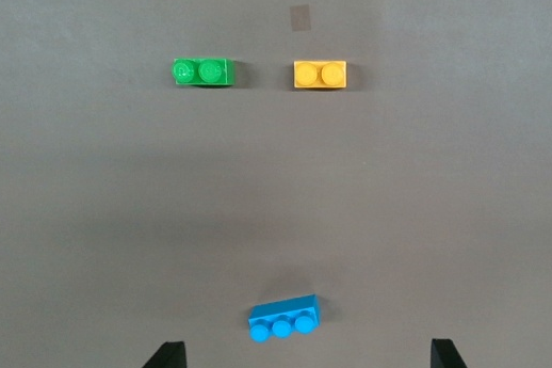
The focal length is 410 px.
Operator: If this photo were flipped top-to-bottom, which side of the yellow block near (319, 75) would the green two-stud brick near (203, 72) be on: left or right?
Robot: Left.
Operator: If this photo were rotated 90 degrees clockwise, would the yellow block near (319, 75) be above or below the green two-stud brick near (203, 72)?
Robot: Below.
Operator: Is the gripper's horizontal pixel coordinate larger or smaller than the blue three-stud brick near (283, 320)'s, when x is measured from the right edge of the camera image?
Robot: Smaller.
